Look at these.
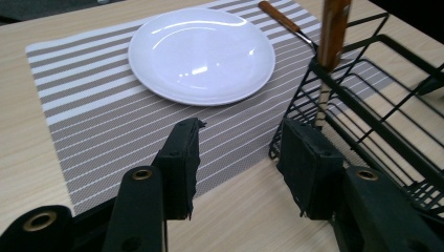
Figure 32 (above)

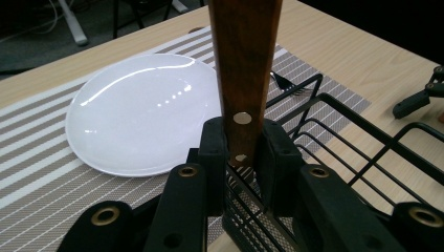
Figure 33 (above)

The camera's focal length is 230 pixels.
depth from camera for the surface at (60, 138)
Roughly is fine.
27 centimetres
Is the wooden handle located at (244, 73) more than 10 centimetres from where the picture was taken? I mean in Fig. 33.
No
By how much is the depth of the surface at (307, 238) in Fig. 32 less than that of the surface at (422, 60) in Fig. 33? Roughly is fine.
16 centimetres
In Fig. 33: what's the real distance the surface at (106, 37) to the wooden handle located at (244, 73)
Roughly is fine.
174 centimetres
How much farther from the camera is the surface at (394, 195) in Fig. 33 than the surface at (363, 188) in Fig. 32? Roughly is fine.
17 centimetres
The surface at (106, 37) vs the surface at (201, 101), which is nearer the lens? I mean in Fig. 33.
The surface at (201, 101)
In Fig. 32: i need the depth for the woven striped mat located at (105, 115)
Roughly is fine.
26 centimetres
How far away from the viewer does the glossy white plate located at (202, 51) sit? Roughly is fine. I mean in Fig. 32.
33 centimetres
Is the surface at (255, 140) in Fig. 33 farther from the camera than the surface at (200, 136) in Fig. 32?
No
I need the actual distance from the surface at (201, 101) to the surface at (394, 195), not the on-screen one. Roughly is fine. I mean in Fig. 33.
24 centimetres
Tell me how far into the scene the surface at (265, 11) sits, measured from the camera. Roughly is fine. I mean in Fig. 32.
41 centimetres
